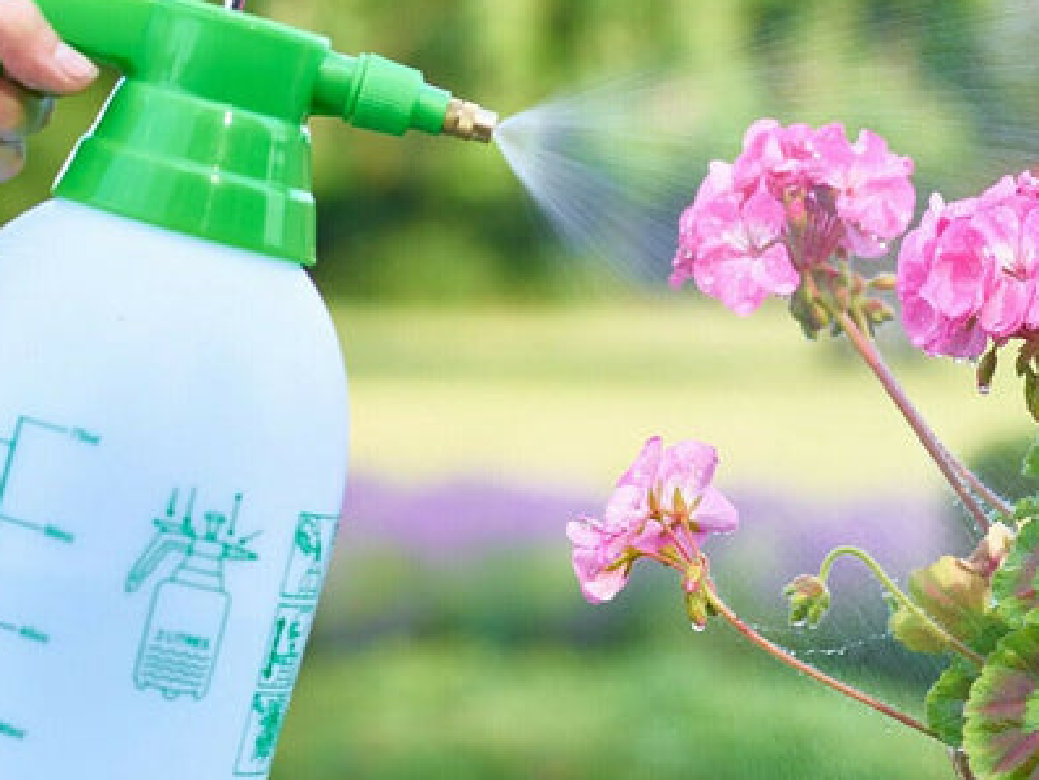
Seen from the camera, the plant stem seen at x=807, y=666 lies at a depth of 35.4 in.
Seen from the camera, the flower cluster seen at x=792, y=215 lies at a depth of 36.9 in.
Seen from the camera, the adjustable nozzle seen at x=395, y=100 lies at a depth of 36.1 in.
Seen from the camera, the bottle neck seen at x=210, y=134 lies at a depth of 35.6 in.
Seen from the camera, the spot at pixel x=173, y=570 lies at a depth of 34.6 in.
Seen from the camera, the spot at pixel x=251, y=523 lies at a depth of 34.8 in.
